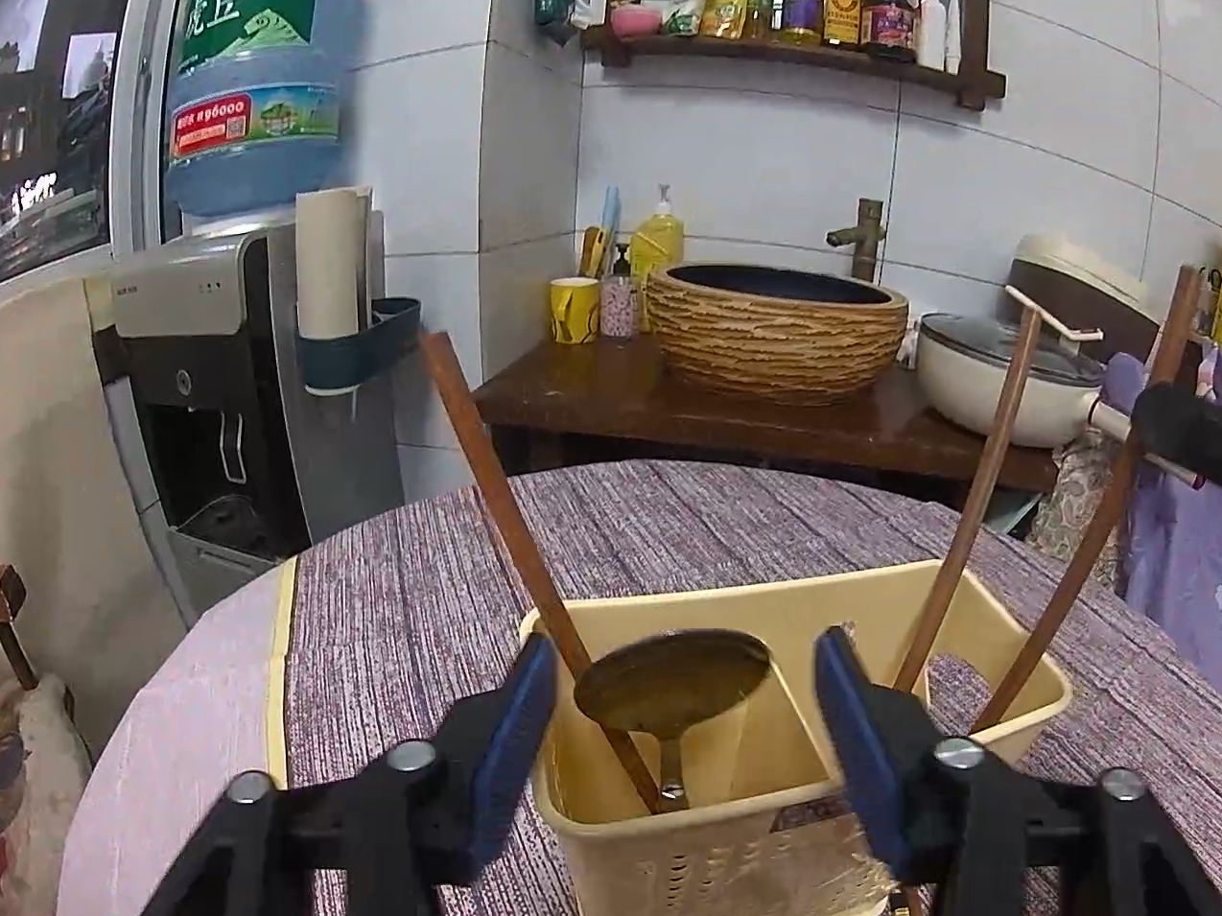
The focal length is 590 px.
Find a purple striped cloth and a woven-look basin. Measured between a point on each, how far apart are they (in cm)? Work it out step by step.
Purple striped cloth: pixel (683, 518), depth ≈ 48.7 cm
Woven-look basin: pixel (774, 330), depth ≈ 67.0 cm
Gap in the image plane ≈ 23.7 cm
Depth gap = 67.0 - 48.7 = 18.3 cm
Straight-line distance = √(gap in the image plane² + depth gap²) = √(23.7² + 18.3²) = 29.9 cm
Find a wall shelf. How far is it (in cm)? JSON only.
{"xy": [810, 50], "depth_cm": 75.8}
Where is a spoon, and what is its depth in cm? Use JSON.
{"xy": [673, 684], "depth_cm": 14.3}
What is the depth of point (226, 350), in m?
0.493
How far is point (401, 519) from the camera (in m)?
0.447
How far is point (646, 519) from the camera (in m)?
0.483
